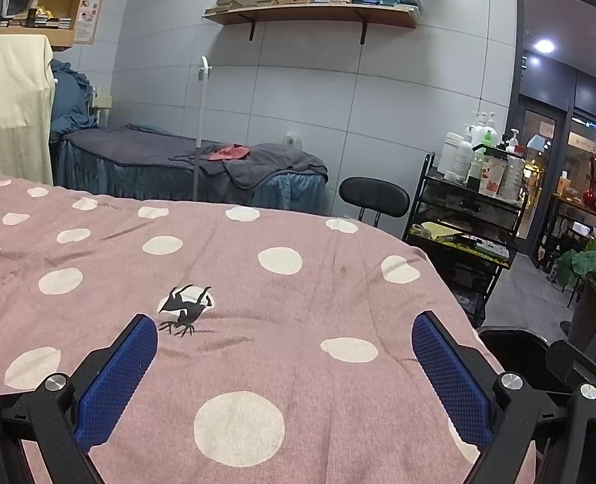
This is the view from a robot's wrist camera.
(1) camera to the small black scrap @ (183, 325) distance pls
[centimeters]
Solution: The depth is 30.4 centimeters.
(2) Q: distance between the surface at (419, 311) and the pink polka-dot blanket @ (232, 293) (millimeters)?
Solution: Straight line: 247 millimeters.
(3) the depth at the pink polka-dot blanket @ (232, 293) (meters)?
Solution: Approximately 0.386 meters.
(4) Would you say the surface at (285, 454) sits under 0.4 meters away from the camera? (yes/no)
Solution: Yes
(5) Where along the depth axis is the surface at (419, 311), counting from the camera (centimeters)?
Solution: Looks like 40.3 centimeters.
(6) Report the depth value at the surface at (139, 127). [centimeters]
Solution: About 214.6 centimeters from the camera.
